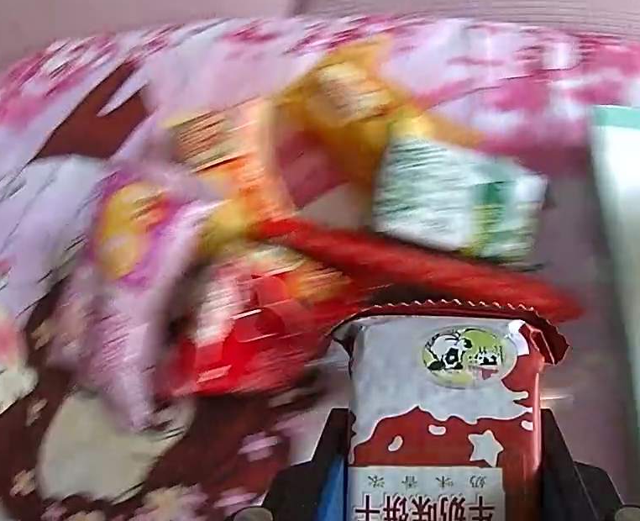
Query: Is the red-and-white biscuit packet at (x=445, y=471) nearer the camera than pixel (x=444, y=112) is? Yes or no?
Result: yes
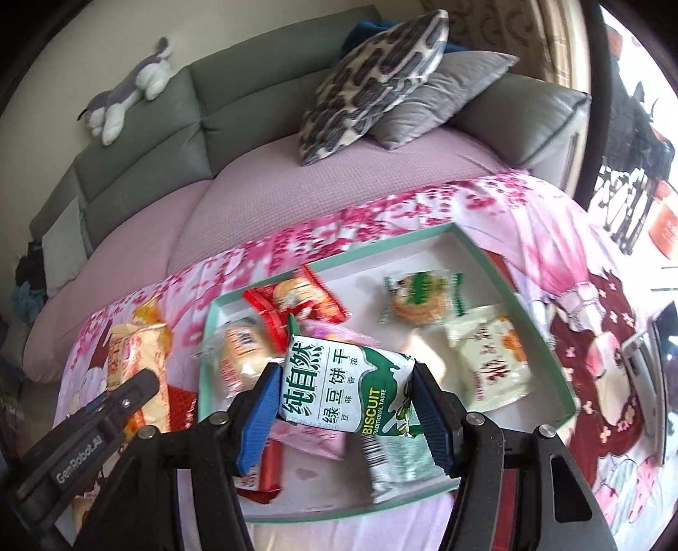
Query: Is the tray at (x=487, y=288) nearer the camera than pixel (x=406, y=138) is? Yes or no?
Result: yes
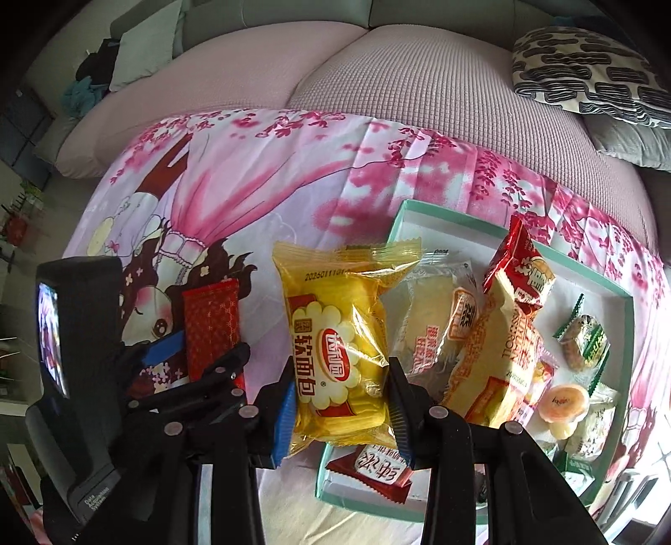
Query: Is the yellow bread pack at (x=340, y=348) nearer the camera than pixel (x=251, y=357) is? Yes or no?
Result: yes
